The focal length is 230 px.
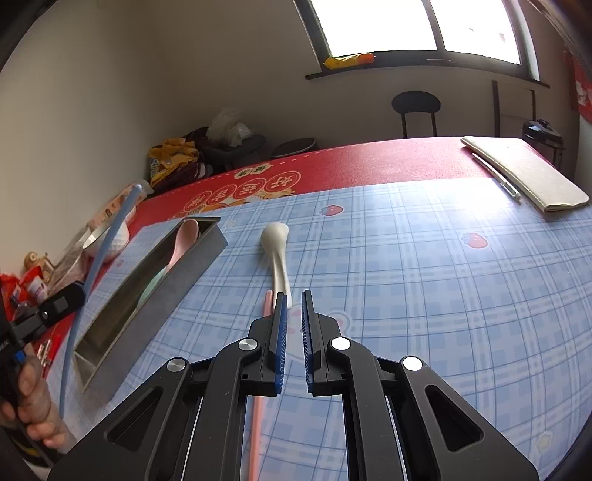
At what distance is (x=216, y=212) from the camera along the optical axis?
40.6 cm

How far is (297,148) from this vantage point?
1015mm

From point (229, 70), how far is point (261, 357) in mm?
1362

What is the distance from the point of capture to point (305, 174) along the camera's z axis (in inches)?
16.02

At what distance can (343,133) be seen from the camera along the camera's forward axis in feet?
3.493

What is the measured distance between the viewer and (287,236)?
279 millimetres

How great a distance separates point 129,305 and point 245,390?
0.940ft

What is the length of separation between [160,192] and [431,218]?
0.909 meters

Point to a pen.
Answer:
(498, 178)

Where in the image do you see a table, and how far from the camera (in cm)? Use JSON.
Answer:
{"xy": [426, 278], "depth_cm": 17.3}

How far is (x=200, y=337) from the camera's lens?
0.200 m

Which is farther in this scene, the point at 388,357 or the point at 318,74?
the point at 318,74

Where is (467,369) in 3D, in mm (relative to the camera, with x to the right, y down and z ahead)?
(119, 84, 104)

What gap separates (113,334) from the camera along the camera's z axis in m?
0.229

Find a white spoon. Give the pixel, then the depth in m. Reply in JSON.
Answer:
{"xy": [276, 248], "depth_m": 0.251}

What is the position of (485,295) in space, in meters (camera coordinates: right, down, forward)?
(0.160, 0.040, 0.135)

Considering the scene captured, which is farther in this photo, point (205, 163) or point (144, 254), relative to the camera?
point (205, 163)

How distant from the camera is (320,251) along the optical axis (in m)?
0.241

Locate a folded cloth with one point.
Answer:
[525,174]

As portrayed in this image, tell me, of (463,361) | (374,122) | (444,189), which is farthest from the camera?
(374,122)

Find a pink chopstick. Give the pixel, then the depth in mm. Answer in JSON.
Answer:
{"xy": [259, 407], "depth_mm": 133}

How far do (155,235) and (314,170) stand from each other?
1.173 ft
